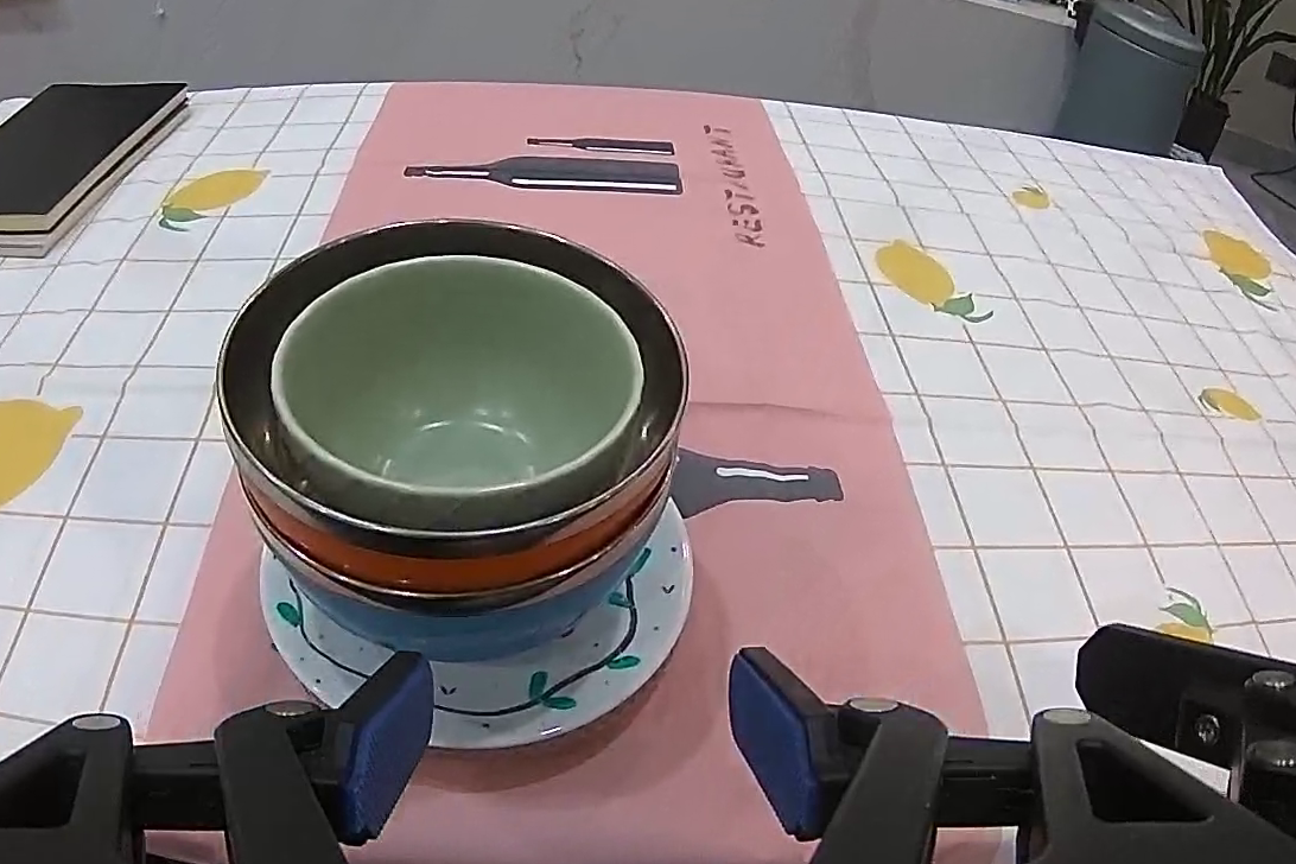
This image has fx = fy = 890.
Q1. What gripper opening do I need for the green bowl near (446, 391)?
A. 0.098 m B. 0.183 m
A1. A

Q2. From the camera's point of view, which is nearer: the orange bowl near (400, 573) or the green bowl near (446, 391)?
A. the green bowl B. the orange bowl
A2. B

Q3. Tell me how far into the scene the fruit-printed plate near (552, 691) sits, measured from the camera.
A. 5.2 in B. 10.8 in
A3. B

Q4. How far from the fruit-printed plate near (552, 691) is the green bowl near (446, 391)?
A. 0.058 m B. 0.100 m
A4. B

